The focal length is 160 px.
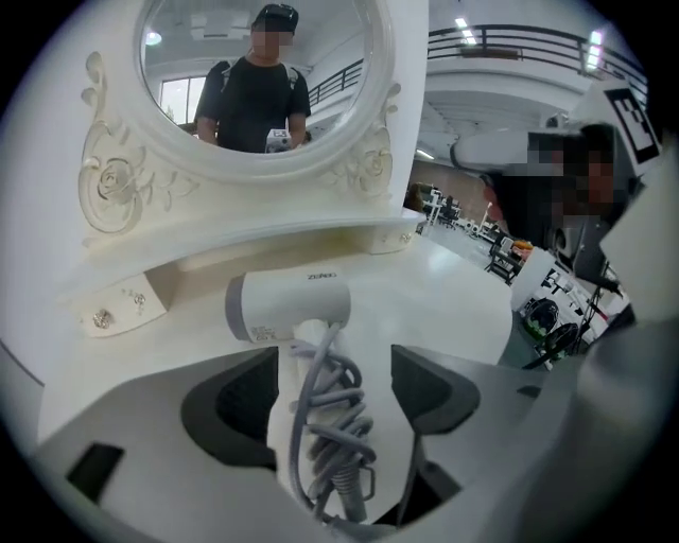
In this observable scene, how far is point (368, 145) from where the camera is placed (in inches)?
12.43

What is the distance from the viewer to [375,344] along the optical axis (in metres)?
0.180

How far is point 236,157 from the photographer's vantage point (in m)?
0.199

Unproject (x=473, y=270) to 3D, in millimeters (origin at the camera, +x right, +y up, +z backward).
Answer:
(367, -2, -359)

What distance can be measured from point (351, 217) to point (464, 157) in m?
0.198

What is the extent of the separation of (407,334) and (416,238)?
39.3 cm

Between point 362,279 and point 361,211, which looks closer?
point 362,279

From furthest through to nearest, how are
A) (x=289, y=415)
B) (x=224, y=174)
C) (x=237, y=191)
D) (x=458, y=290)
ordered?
(x=458, y=290)
(x=237, y=191)
(x=224, y=174)
(x=289, y=415)

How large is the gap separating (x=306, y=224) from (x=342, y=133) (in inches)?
8.98

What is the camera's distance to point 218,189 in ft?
0.695

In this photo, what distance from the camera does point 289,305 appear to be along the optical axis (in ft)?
0.435

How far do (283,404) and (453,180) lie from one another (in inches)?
272.96

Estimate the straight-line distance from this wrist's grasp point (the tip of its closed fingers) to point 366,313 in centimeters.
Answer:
11.5

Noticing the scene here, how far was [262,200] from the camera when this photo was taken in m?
0.268

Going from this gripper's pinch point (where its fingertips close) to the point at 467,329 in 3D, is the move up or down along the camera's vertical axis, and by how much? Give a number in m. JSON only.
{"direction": "down", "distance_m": 0.040}

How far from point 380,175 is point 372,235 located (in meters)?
0.178

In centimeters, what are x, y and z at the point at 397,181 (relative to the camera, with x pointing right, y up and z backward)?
(19.0, 28.6, -46.1)

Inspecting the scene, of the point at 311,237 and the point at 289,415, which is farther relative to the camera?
the point at 311,237

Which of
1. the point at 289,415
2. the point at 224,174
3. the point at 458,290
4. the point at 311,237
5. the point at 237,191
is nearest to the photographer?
the point at 289,415

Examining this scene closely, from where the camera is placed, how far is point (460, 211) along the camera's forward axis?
484.8 centimetres

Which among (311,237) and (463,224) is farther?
(463,224)

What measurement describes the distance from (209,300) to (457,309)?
40.5cm

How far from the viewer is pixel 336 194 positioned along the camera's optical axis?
1.151 feet

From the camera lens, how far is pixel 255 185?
0.794 feet

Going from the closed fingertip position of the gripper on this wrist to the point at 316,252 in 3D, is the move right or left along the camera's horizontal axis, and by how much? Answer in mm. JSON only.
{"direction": "left", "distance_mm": 55}

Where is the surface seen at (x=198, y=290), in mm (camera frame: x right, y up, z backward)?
(-227, -33, -211)

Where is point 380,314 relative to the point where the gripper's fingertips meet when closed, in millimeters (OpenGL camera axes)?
(52, -10, -110)
